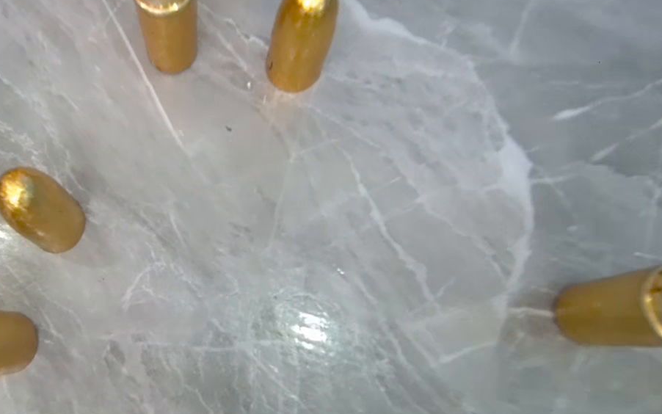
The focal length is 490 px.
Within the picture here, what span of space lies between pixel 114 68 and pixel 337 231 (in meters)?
0.10

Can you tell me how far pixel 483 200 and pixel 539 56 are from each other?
5.2cm

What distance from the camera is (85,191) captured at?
0.15 m

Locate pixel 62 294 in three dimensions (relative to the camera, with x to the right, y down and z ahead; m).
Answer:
(-0.087, 0.026, 0.144)

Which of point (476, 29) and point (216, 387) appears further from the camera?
point (476, 29)

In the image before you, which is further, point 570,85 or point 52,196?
point 570,85

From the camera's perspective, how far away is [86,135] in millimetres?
159

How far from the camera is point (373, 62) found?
0.617 feet

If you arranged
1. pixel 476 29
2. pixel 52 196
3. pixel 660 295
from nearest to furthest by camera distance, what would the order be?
pixel 52 196 < pixel 660 295 < pixel 476 29

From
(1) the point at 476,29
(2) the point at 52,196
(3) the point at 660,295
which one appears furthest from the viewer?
(1) the point at 476,29

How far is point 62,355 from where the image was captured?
14.0 cm

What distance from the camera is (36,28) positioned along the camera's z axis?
165 millimetres

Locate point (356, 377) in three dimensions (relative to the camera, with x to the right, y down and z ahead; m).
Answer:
(0.007, 0.050, 0.160)

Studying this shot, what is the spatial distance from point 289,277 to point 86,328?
6.8cm

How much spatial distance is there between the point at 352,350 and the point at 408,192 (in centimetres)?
5.2

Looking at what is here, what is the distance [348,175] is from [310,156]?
14mm

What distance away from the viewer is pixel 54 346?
14.0 centimetres

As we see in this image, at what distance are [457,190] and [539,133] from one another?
0.106 ft

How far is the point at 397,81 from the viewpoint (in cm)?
18.8

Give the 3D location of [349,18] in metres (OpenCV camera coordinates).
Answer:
(0.004, -0.061, 0.190)

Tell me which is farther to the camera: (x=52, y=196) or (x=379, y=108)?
(x=379, y=108)

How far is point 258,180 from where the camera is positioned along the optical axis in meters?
0.17

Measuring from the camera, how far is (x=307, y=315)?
0.530 feet
